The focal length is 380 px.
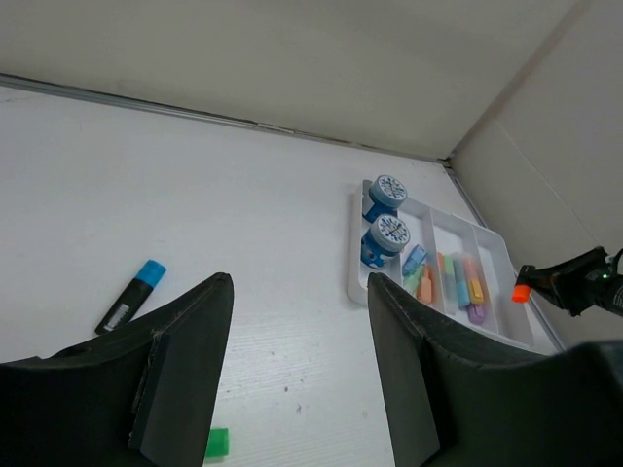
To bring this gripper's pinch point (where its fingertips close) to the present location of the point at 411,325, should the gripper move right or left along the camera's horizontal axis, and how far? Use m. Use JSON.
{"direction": "right", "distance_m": 0.029}

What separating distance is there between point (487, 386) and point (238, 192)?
0.593 meters

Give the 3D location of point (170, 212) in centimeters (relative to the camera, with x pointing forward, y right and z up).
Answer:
(53.5, -20.2, 3.7)

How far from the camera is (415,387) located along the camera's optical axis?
8.0 centimetres

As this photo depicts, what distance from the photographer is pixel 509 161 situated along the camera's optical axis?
0.895 meters

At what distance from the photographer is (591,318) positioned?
2.374 ft

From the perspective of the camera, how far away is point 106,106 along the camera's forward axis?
1.998 ft

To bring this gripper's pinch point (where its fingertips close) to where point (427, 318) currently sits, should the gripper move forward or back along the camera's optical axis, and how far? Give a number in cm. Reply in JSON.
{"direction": "back", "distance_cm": 5.6}

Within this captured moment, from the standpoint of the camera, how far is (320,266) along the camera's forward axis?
1.939 feet

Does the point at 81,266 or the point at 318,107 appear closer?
the point at 81,266

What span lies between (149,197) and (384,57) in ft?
1.658

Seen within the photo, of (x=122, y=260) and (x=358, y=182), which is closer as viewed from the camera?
(x=122, y=260)

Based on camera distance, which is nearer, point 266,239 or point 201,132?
point 266,239

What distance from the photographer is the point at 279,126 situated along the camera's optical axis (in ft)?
2.582

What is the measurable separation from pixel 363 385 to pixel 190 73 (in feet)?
1.860

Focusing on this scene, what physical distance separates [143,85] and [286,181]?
0.289 meters

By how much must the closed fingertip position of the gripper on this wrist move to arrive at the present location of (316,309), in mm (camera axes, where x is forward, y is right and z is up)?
(387, 9, -83)

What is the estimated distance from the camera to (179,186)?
0.570 meters

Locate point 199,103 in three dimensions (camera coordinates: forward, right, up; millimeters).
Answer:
(694, -211, 248)

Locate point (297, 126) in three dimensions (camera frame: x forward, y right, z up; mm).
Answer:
(802, -36, 236)

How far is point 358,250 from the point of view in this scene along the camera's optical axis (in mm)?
603

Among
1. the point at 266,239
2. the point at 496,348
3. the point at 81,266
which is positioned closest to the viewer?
the point at 496,348

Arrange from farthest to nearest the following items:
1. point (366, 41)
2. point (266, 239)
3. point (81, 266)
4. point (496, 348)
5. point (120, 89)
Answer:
point (366, 41)
point (120, 89)
point (266, 239)
point (81, 266)
point (496, 348)

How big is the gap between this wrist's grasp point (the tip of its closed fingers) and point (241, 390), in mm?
325

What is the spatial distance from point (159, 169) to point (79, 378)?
0.571 metres

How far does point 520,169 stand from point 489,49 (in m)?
0.274

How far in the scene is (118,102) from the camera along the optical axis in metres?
0.625
